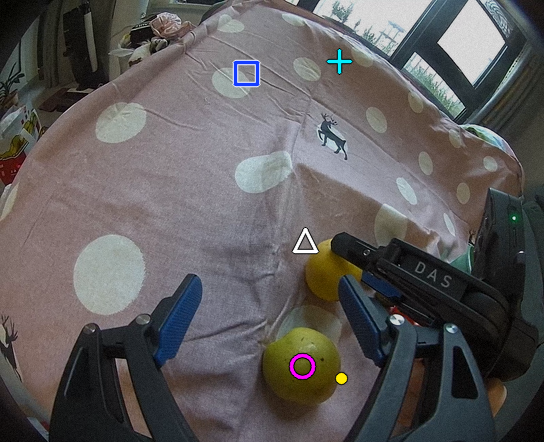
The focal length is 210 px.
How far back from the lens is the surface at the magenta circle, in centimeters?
10.2 cm
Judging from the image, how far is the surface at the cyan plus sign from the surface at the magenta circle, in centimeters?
56.0 cm
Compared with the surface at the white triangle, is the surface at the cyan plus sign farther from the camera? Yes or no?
Yes
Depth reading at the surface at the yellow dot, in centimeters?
14.4 cm
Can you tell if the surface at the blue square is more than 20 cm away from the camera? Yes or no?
Yes
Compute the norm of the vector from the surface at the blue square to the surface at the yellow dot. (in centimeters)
44.1 cm
